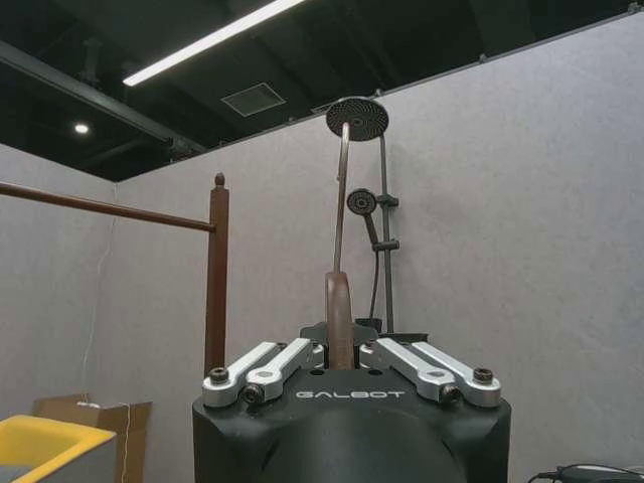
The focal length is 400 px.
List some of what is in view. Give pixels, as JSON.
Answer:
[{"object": "wooden hanger", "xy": [339, 317]}]

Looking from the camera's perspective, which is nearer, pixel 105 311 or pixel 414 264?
pixel 414 264

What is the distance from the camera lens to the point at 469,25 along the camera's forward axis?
3899 millimetres

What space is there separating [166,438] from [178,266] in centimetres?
94.2

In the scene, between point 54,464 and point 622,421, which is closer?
point 622,421

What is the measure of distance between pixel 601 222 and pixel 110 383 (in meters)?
2.678

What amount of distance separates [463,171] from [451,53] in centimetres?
341.8

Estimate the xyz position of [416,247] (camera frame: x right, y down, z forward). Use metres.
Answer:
(0.399, 0.011, 1.596)

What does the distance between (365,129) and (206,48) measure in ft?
9.050

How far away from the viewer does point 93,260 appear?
2.626m

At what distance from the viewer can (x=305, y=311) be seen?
1.806 meters

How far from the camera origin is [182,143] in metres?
4.907

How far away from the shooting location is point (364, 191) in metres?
1.502

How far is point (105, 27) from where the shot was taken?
368.9 cm

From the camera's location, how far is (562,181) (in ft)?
4.475

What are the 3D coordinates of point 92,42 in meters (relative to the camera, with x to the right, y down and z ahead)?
(-2.320, -2.075, 4.014)

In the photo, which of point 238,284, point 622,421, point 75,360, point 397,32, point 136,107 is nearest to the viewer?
point 622,421

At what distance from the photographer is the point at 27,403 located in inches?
86.98
